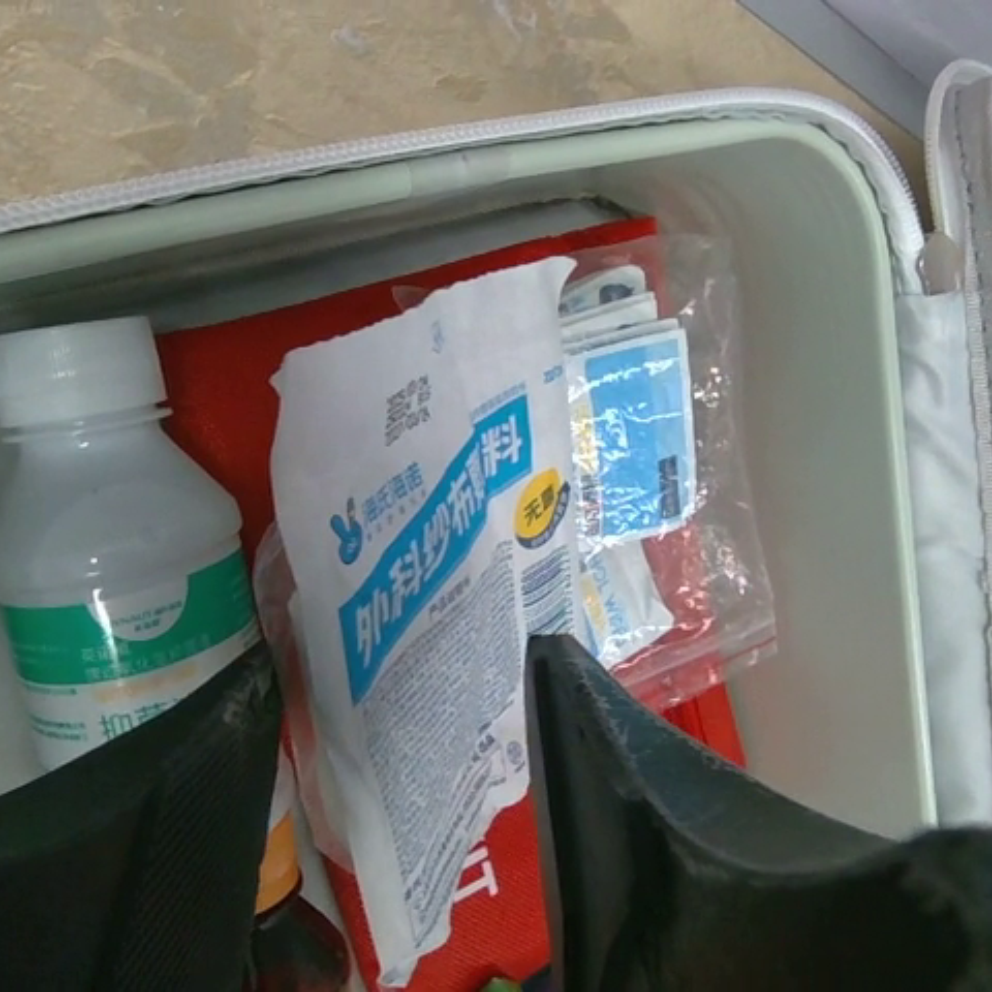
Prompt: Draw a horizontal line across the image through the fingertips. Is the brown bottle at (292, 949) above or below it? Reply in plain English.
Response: In the image, the brown bottle at (292, 949) is below the fingertips.

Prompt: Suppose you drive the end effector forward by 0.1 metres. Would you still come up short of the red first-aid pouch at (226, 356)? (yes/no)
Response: no

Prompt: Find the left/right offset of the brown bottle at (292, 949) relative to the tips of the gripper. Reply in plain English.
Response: Laterally, the brown bottle at (292, 949) lies away from the gripper tips by 0.03 metres left.

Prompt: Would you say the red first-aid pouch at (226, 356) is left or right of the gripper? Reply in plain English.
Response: To center on the red first-aid pouch at (226, 356), the arm must translate left.

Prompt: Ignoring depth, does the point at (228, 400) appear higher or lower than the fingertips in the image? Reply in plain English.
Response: The point at (228, 400) is higher in the image.

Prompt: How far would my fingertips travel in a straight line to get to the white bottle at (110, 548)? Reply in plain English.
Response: Distance from the claw tips to the white bottle at (110, 548) is estimated at 0.05 metres.

